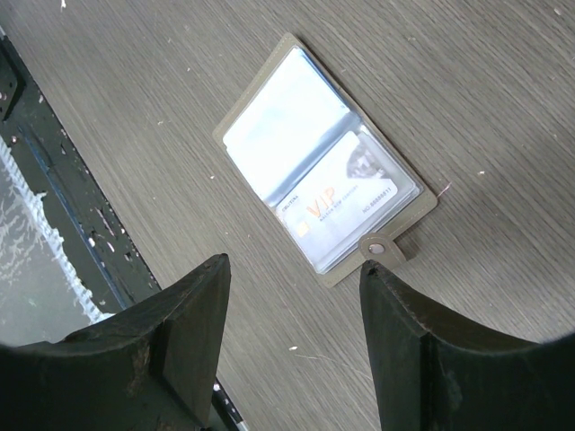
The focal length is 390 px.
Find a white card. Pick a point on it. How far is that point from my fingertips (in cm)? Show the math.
Where the fingertips would meet: at (293, 267), depth ≈ 14.9 cm
White card: at (347, 200), depth ≈ 26.4 cm
Ahead = object depth - fingertip depth = 26.4 - 14.9 = 11.5 cm
Right of the fingertips ≈ 3.4 cm
Down from the fingertips ≈ -3.1 cm
Total distance = √(ahead² + right² + down²) = √(11.5² + 3.4² + (-3.1)²) = 12.4 cm
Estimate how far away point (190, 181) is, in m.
0.35
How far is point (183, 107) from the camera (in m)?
0.34
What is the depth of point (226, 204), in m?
0.33
